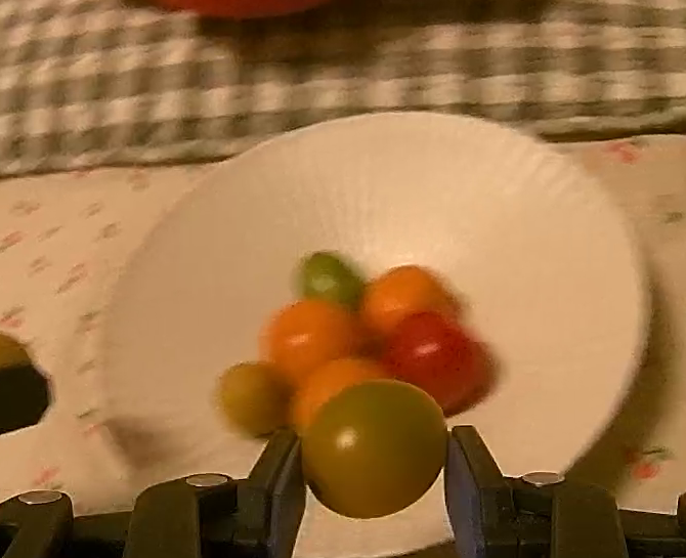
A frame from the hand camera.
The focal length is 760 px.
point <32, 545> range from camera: 7.8 centimetres
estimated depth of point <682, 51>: 35.2 centimetres
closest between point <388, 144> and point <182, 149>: point <388, 144>
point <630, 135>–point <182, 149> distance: 23.9 centimetres
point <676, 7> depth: 37.1 centimetres
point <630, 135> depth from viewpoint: 34.8 centimetres
